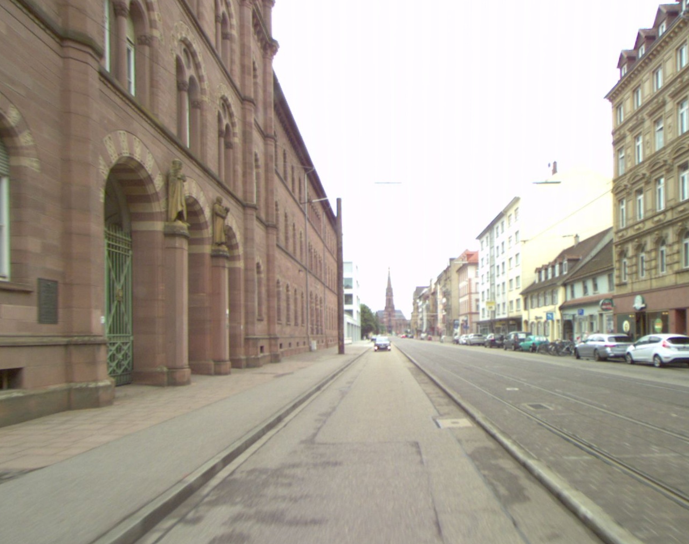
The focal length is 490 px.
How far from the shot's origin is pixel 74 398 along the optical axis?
9644 millimetres

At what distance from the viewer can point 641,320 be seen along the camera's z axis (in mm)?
31084

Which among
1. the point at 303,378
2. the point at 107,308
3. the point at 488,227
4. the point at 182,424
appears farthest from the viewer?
the point at 488,227

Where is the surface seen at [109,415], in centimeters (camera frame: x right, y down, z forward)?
(-465, 291, 991)

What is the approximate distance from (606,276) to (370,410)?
3197 centimetres

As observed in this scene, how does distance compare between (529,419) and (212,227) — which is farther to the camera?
(212,227)

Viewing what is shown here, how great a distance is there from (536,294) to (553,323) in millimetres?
6095

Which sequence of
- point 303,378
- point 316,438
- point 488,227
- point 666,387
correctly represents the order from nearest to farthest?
point 316,438
point 666,387
point 303,378
point 488,227

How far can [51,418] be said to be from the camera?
9.13 meters

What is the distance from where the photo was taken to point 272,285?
26.9m

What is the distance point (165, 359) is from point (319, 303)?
1479 inches

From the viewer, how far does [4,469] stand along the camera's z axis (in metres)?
5.96

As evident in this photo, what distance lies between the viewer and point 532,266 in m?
58.2

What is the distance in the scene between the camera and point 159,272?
567 inches

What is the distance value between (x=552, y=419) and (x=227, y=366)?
12.8 meters

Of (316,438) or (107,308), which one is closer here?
(316,438)

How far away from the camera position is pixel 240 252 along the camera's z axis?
22.2 metres

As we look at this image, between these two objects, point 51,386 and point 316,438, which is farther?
point 51,386

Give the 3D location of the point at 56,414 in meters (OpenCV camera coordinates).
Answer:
(-5.29, 2.69, 9.28)

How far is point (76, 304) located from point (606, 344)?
936 inches

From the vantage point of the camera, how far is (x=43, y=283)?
963 centimetres

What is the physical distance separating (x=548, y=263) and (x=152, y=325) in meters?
53.2

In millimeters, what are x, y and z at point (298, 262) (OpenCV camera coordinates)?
(-3443, -547, 39804)
